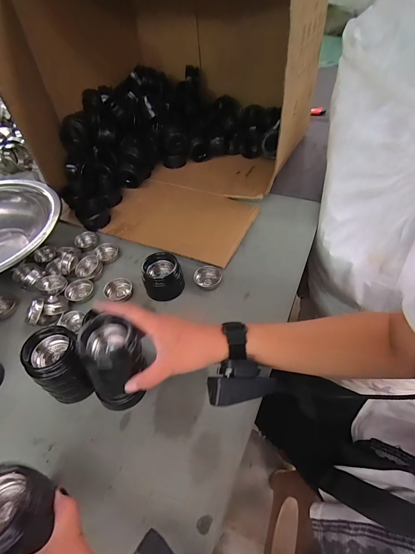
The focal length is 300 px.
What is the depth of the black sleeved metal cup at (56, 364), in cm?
36.3
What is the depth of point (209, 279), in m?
0.487
